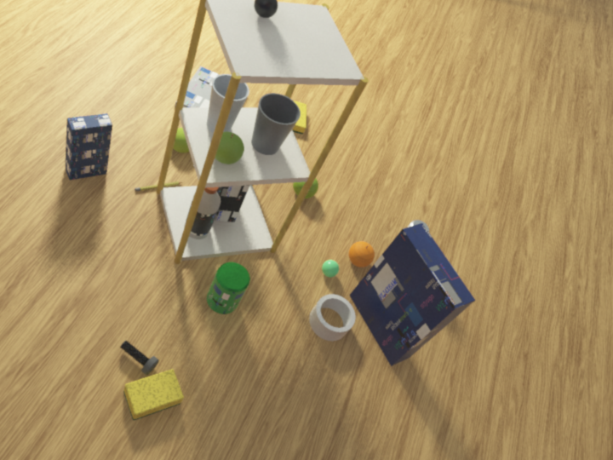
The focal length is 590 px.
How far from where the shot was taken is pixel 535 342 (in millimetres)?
1597

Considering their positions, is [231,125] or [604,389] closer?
[231,125]

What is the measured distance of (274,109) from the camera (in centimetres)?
123.6

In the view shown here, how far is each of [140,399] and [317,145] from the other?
0.919m

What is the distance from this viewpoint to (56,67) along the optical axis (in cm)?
158.1

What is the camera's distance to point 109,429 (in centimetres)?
110.8

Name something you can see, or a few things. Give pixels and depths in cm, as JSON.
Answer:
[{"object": "bolt", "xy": [140, 358], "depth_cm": 117.9}, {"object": "box", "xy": [409, 294], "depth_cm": 128.4}, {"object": "ball", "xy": [330, 268], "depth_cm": 145.6}]

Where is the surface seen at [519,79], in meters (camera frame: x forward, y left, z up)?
(2.371, -0.846, 0.596)

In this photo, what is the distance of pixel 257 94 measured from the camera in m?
1.791

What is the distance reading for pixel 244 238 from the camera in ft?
4.755

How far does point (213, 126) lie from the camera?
1.220 m

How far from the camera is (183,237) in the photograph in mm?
1279

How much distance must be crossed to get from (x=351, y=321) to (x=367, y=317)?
7.2cm

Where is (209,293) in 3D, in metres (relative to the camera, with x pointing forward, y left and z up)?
(1.303, 0.212, -0.139)

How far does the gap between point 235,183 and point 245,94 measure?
0.593ft

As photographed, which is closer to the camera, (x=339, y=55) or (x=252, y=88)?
(x=339, y=55)

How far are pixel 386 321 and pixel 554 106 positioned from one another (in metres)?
1.430

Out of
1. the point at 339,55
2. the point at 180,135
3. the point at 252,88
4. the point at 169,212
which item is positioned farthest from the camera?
the point at 252,88
